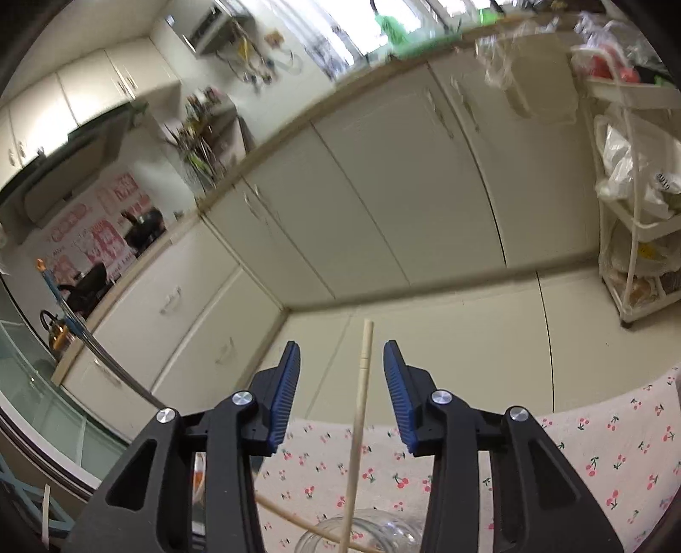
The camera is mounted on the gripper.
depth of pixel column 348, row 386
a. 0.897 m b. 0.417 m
a. 0.897 m
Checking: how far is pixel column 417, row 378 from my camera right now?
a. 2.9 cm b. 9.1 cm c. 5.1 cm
b. 9.1 cm
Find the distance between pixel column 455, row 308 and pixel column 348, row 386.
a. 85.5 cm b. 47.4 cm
b. 47.4 cm
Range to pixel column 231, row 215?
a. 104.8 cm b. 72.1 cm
a. 104.8 cm
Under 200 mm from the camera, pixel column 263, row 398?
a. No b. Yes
b. Yes
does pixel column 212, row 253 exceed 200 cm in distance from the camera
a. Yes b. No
b. No
